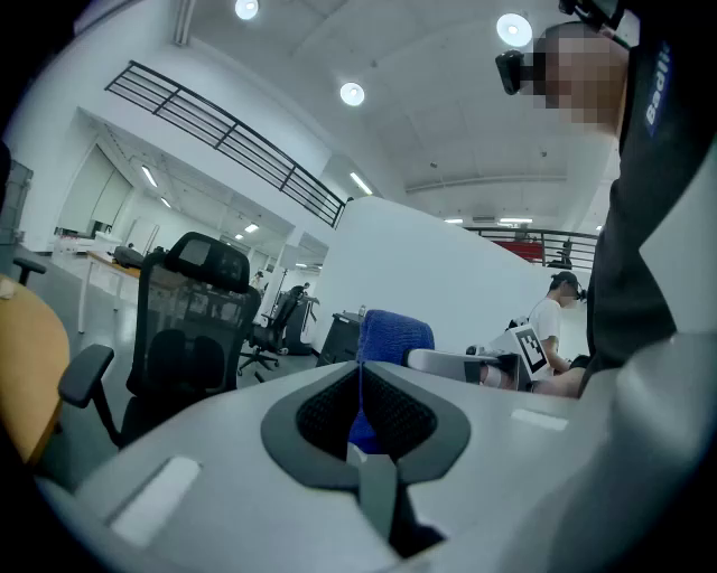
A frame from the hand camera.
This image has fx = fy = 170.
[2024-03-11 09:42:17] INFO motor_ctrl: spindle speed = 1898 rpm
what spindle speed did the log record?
the log recorded a spindle speed of 1898 rpm.

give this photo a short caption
gripper view of a bright, high-ceilinged workspace

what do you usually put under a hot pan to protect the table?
a trivet

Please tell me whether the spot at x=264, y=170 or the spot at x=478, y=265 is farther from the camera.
The spot at x=264, y=170

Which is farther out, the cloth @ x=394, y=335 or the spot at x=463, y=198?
The spot at x=463, y=198

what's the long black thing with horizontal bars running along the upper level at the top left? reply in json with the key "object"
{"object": "railing"}

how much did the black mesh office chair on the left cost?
i can't tell what the chair cost from a photo.

